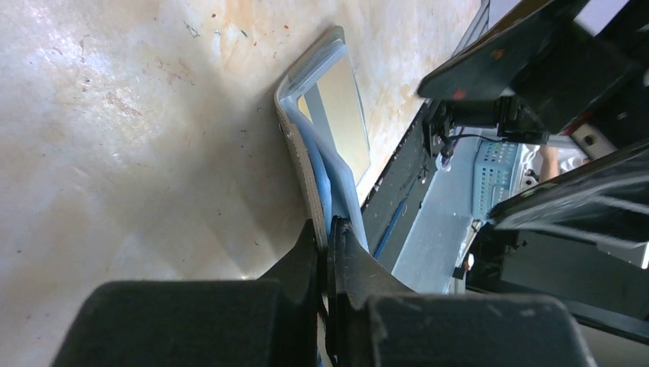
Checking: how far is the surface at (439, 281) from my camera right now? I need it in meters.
0.648 meters
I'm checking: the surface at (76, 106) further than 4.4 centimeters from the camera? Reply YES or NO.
YES
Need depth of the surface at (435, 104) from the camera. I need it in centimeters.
40.6 centimeters
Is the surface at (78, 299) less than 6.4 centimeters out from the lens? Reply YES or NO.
NO
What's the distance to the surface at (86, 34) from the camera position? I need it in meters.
0.095 meters
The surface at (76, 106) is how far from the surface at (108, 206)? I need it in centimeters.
3.3 centimeters
